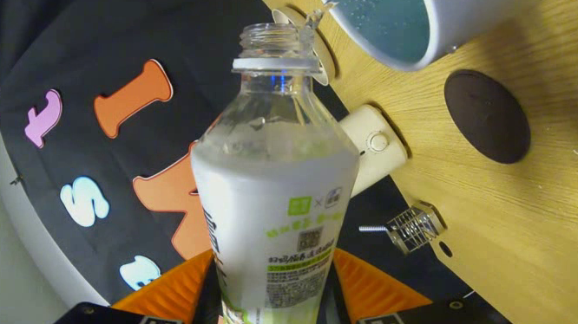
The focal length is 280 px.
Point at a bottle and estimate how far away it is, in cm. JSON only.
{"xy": [274, 152], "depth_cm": 8.3}
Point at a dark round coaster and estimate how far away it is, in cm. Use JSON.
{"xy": [486, 112], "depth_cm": 18.5}
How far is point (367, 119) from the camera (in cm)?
42.1
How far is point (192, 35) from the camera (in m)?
0.754
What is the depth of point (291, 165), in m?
0.080
